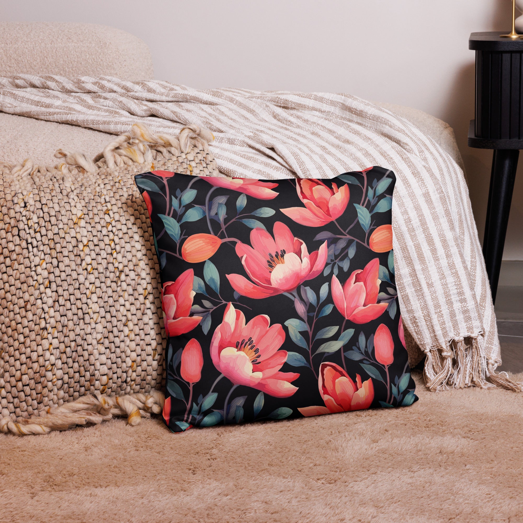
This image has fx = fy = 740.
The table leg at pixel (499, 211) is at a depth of 1.708 m.
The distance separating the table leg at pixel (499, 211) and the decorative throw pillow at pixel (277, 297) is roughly 0.760 m.
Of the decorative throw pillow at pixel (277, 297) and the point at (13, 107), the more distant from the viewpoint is the point at (13, 107).
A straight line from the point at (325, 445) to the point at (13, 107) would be 1.105 m long.
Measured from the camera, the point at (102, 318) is 1.211 m away.
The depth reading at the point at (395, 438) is 1.150 m.
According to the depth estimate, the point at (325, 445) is 1.132 m from the camera.
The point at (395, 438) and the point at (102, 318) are 0.507 m apart.
